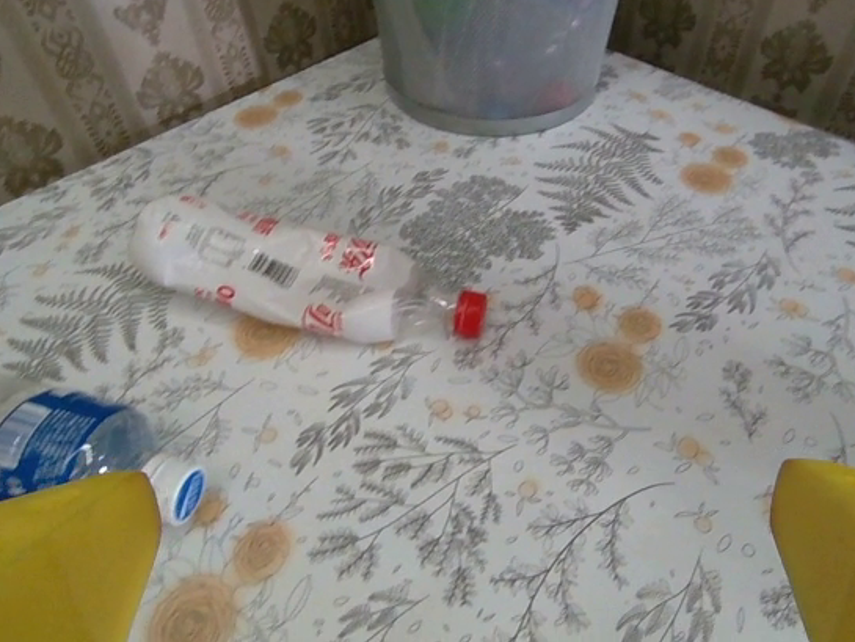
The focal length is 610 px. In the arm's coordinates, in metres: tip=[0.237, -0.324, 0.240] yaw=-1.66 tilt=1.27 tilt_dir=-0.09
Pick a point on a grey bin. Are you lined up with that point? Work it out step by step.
Grey bin: at (490, 22)
Going straight down, the gripper lands: below the picture
Offset right in the picture ≈ 0.029 m
Offset up in the picture ≈ 0.430 m
Picture right, in the arm's axes = (cos(yaw), sin(yaw)) = (cos(-1.66), sin(-1.66)) = (-0.089, -0.996)
Picture up, in the arm's axes = (-sin(yaw), cos(yaw)) = (0.996, -0.089)
Move = offset right × picture right + offset up × picture up = 0.029 × (-0.089, -0.996) + 0.430 × (0.996, -0.089) = (0.426, -0.067) m
Goal = tip + move = (0.237, -0.324) + (0.426, -0.067) = (0.663, -0.391) m
Length of the move = √(0.426² + (-0.067)²) = 0.431 m
Lined up (within 0.02 m)? 0.431 ≥ 0.02, so no
